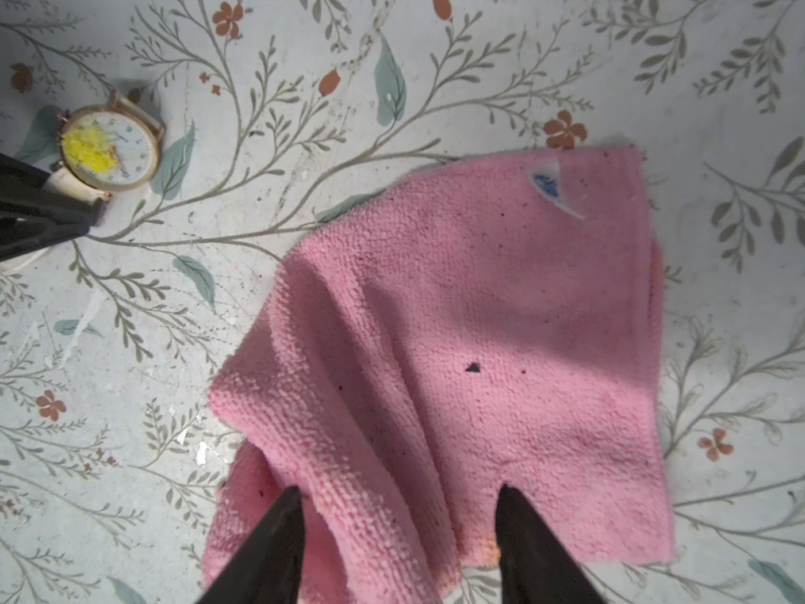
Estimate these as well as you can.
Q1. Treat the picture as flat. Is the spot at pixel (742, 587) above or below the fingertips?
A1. Below.

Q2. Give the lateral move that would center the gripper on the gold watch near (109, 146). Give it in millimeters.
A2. 119 mm to the left.

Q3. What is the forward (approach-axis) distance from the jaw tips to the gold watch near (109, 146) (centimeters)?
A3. Around 10 cm.

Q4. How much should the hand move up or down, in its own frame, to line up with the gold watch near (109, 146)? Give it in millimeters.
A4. 66 mm up.

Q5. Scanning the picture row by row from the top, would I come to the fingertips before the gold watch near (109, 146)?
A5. No.

